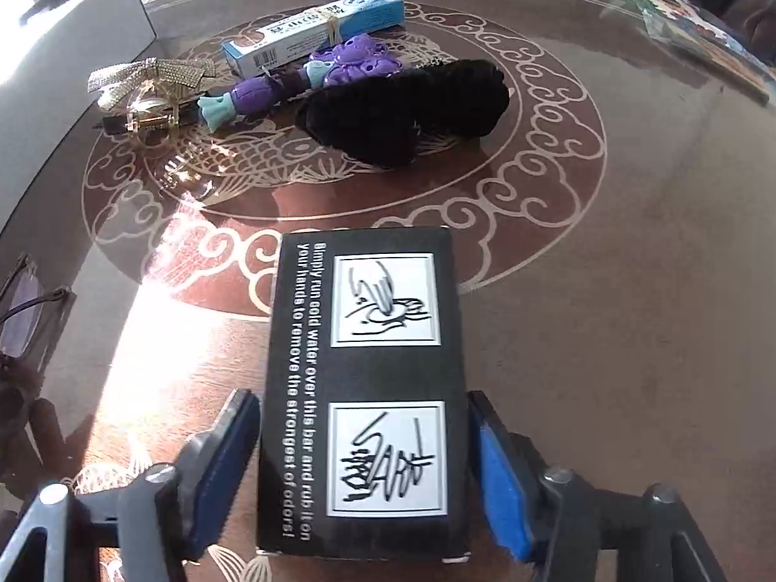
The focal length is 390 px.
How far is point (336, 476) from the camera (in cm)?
9.0
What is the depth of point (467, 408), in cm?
9.4
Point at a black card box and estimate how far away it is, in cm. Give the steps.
Location: (365, 408)
Edges: (264, 392), (465, 393)
Span in the image = sqrt((465 - 264)**2 + (393 - 392)**2) = 201 px
Real span ~ 5.3 cm
Depth = focal length * real span / span in the image = 390 * 5.3 / 201 = 10.3 cm
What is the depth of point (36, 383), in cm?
15.1
